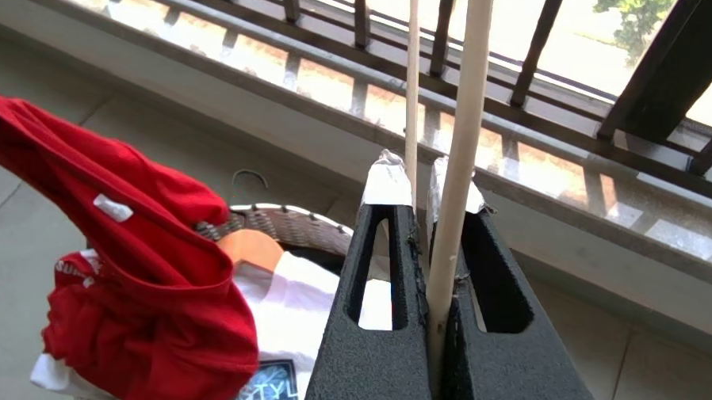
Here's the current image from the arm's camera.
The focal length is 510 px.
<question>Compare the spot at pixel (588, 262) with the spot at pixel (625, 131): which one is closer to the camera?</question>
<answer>the spot at pixel (625, 131)</answer>
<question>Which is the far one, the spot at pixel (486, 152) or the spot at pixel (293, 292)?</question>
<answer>the spot at pixel (486, 152)</answer>
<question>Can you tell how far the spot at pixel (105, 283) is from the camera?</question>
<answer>about 20.8 inches</answer>
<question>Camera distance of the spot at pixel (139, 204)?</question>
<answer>about 18.1 inches</answer>
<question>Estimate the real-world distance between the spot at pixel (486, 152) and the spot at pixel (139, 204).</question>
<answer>about 19.9 inches</answer>
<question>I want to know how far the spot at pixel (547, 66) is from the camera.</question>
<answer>about 29.1 inches</answer>
